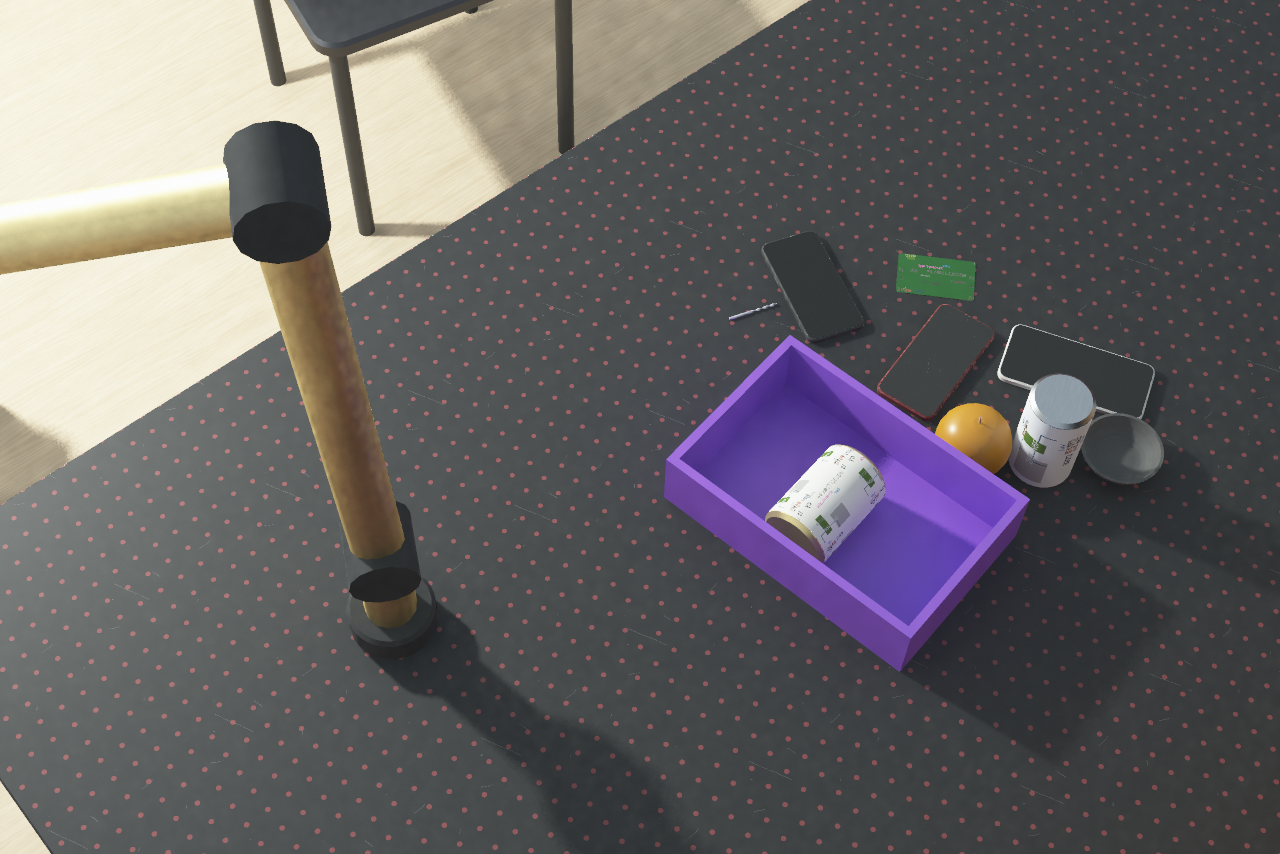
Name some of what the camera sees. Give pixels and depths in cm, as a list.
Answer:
- bowl (1122, 449): 197.1 cm
- can (1052, 430): 185.4 cm

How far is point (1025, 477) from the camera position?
1939 millimetres

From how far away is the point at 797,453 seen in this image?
6.436 ft

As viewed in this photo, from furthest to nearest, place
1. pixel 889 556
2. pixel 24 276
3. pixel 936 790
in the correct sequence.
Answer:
pixel 24 276
pixel 889 556
pixel 936 790

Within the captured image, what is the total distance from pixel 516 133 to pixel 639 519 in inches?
60.00

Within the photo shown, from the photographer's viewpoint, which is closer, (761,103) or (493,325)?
(493,325)

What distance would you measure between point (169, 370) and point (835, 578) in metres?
1.559

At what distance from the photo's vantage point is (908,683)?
5.999 feet

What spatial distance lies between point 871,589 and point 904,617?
43 mm

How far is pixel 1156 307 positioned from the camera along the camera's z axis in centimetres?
207.4

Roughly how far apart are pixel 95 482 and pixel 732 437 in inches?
25.90

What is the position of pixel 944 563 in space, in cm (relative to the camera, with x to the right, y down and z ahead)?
(30.7, 13.7, 189.6)

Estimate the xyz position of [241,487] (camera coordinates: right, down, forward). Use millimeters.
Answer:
(-409, 62, 1931)

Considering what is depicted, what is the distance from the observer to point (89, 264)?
3132 millimetres

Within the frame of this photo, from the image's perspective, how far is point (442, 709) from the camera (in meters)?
1.805

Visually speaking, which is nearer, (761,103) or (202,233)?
(202,233)

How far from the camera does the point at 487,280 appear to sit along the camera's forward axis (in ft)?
6.812

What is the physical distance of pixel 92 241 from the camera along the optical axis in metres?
1.324
